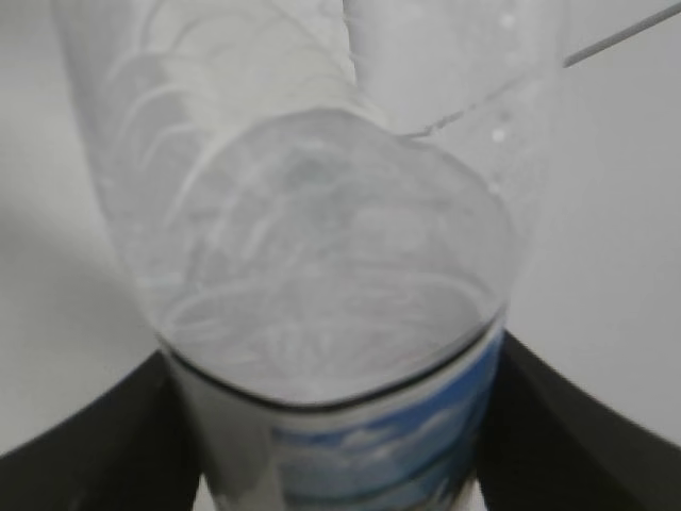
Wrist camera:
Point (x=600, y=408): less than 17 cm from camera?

Yes.

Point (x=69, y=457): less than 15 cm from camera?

Yes.

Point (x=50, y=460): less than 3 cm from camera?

No.

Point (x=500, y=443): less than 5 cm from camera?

No.

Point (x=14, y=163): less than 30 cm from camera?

Yes.

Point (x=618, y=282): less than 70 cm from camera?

Yes.

